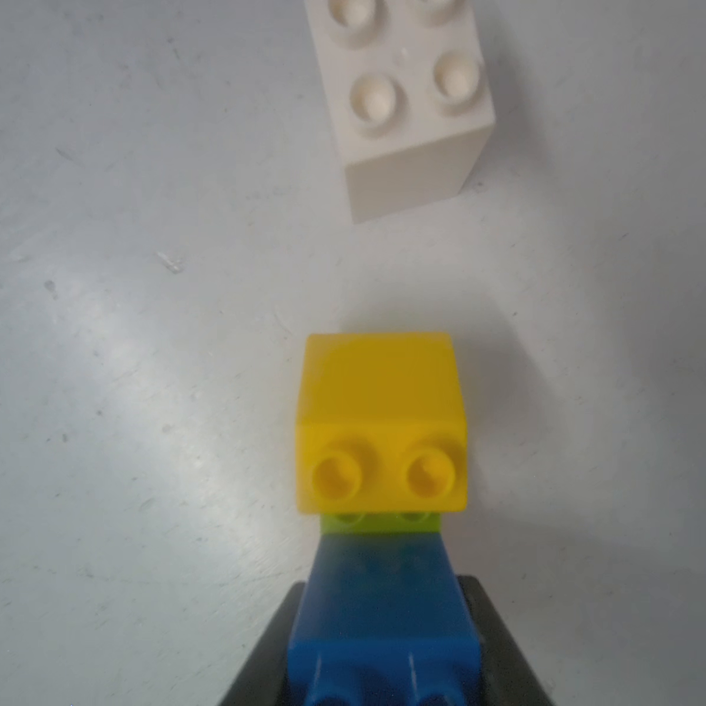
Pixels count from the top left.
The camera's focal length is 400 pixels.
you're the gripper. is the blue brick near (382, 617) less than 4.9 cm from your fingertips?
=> yes
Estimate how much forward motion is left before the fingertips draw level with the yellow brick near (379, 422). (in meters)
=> 0.005 m
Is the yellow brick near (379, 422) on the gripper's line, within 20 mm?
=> no
